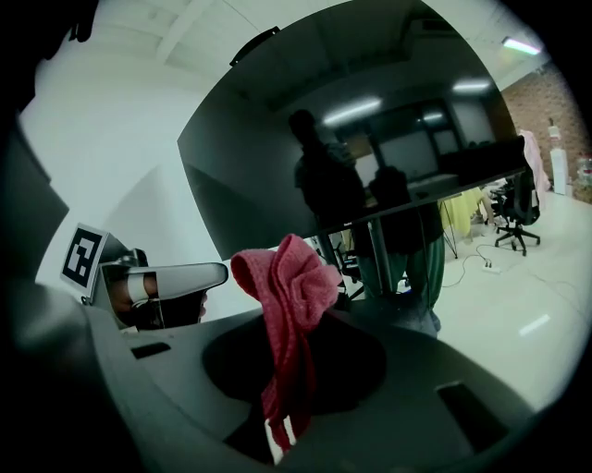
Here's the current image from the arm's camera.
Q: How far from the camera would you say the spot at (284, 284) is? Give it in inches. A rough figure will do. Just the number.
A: 3
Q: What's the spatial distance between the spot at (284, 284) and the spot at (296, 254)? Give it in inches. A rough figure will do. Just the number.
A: 1
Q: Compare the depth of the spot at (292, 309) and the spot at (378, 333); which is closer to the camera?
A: spot at (378, 333)
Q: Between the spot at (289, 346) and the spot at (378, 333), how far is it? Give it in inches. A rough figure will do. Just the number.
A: 2
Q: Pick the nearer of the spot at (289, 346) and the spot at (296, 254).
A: spot at (289, 346)
